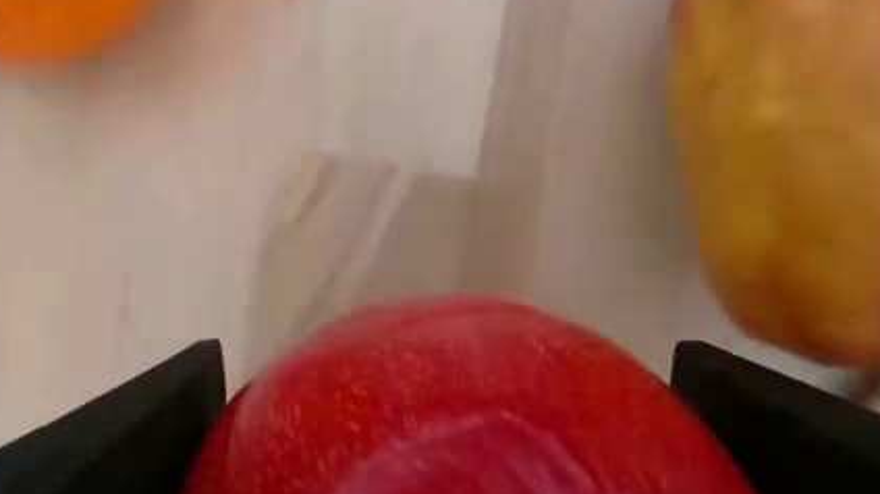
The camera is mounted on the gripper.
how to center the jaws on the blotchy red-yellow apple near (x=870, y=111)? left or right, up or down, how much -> That's 4.9 cm to the right and 4.3 cm up.
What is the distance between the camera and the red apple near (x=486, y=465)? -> Looks like 6.5 cm.
